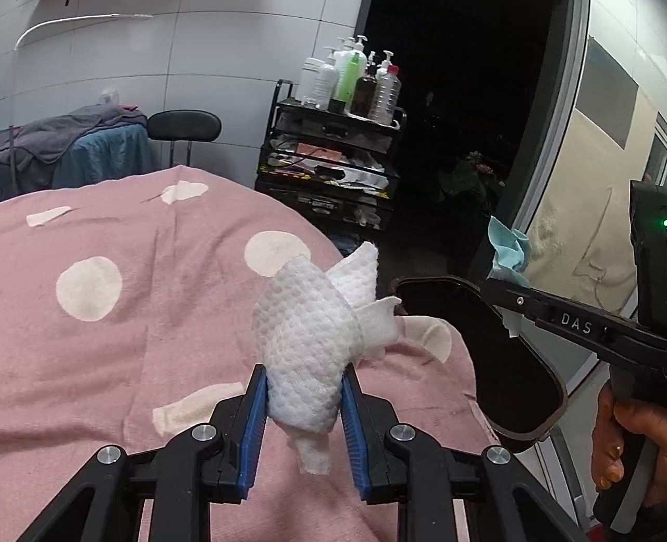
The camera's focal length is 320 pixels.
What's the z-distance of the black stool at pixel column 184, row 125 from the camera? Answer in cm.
107.2

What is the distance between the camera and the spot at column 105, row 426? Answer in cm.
13.3

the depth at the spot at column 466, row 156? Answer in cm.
258.9

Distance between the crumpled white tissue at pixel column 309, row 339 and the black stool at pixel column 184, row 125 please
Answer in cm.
126.6

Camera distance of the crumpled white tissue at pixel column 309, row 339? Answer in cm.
11.6

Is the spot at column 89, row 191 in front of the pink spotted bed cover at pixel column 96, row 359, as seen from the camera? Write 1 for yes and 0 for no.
0

